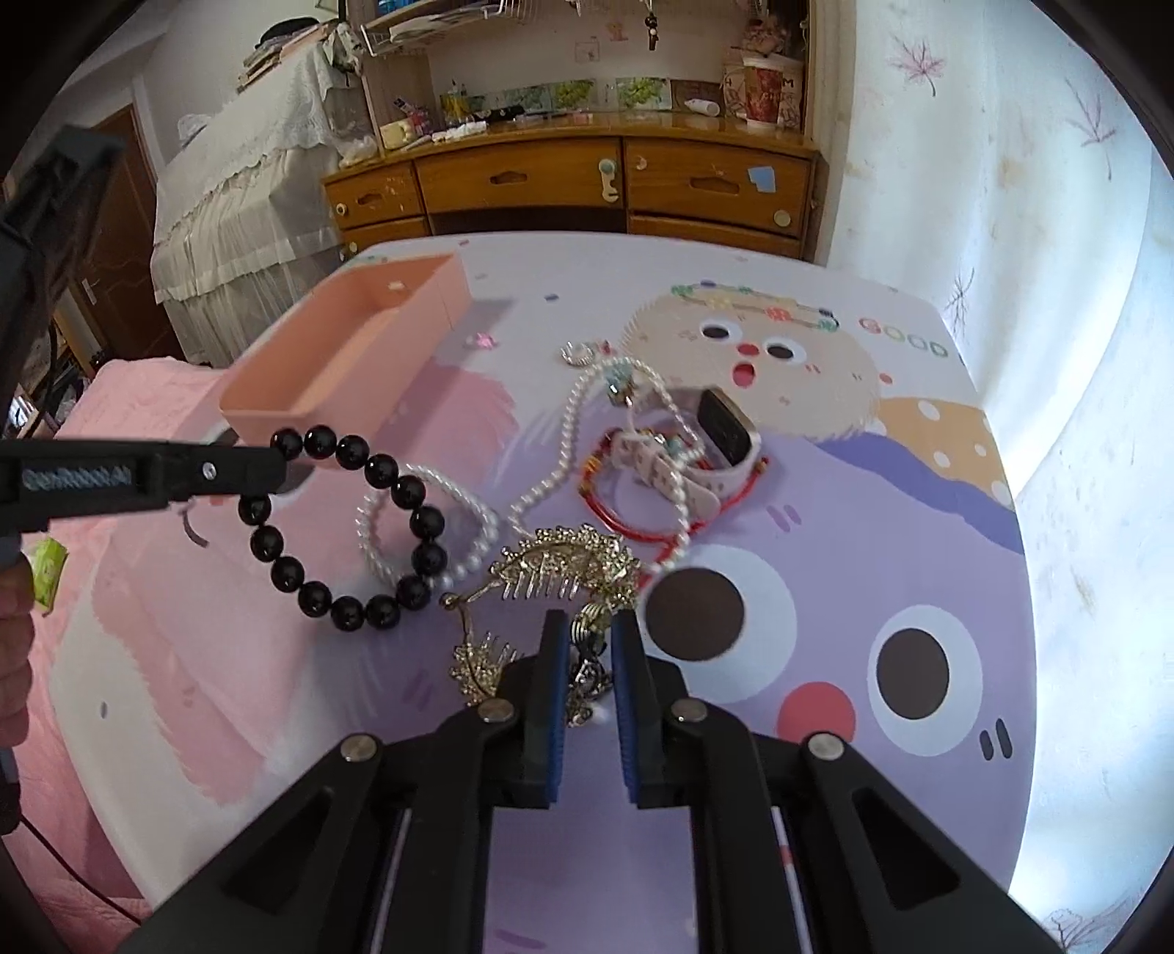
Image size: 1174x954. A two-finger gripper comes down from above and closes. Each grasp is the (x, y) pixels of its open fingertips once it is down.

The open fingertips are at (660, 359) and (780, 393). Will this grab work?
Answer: No

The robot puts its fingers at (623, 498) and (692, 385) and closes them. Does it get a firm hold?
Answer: Yes

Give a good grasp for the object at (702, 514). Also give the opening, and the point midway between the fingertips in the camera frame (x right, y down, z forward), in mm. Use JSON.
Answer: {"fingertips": [[597, 456], [734, 533]], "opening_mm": 73, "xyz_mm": [32, -6, 196]}

